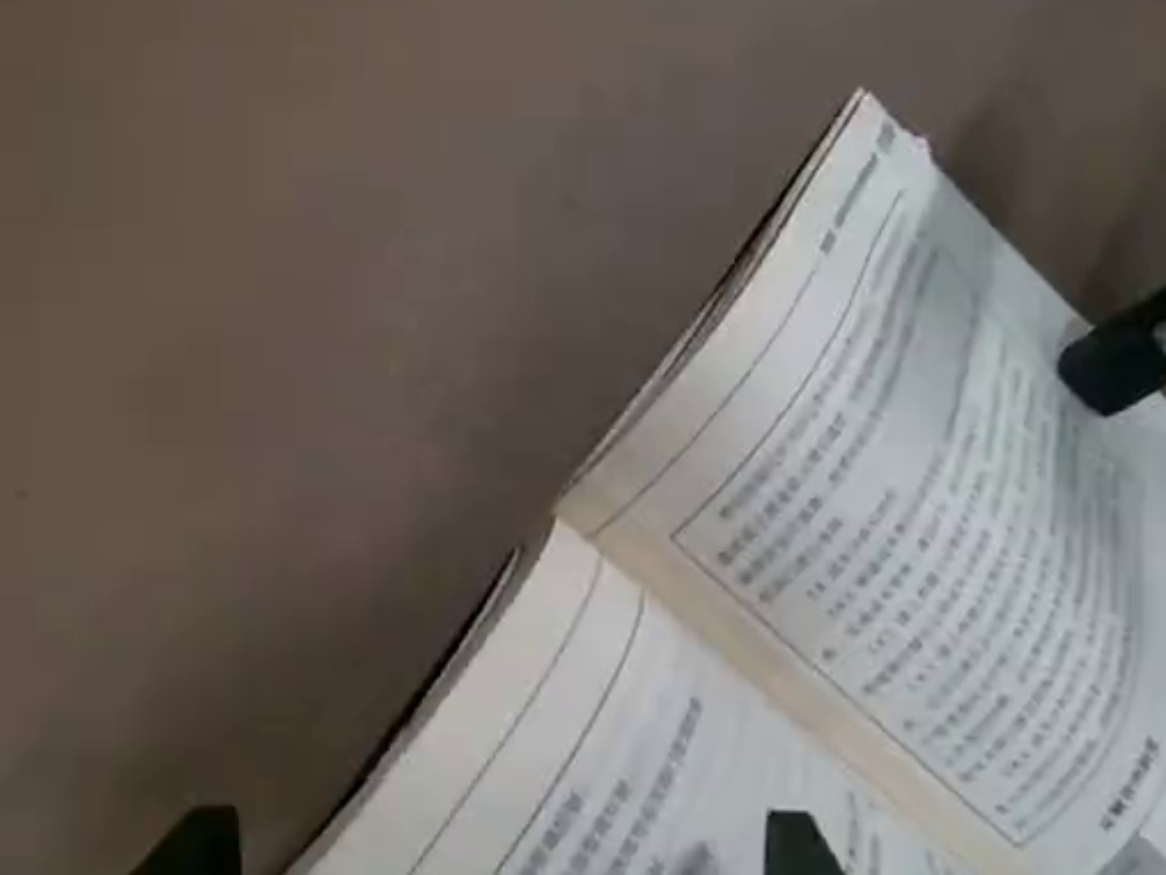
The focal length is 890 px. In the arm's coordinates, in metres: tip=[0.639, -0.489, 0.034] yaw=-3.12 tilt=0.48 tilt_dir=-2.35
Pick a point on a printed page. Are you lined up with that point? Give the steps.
Printed page: at (868, 492)
Where the gripper would land: (507, 822)
Offset right in the image ≈ 0.083 m
Offset up in the image ≈ 0.068 m
Image right, in the arm's axes = (cos(yaw), sin(yaw)) = (cos(-3.12), sin(-3.12)) = (-1.000, -0.022)
Image up, in the arm's axes = (-sin(yaw), cos(yaw)) = (0.022, -1.000)
Move = offset right · image right + offset up · image up = 0.083 · (-1.000, -0.022) + 0.068 · (0.022, -1.000) = (-0.082, -0.070) m
Target = tip + move = (0.639, -0.489) + (-0.082, -0.070) = (0.557, -0.559) m
Distance to move = √((-0.082)² + (-0.070)²) = 0.108 m
Lined up (within 0.02 m)? 0.108 ≥ 0.02, so no
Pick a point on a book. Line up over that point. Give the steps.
Book: at (854, 579)
Where the gripper would land: (507, 822)
Offset right in the image ≈ 0.082 m
Offset up in the image ≈ 0.049 m
Image right, in the arm's axes = (cos(yaw), sin(yaw)) = (cos(-3.12), sin(-3.12)) = (-1.000, -0.022)
Image up, in the arm's axes = (-sin(yaw), cos(yaw)) = (0.022, -1.000)
Move = offset right · image right + offset up · image up = 0.082 · (-1.000, -0.022) + 0.049 · (0.022, -1.000) = (-0.081, -0.051) m
Target = tip + move = (0.639, -0.489) + (-0.081, -0.051) = (0.558, -0.540) m
Distance to move = √((-0.081)² + (-0.051)²) = 0.096 m
Lined up already (within 0.02 m)? 0.096 ≥ 0.02, so no
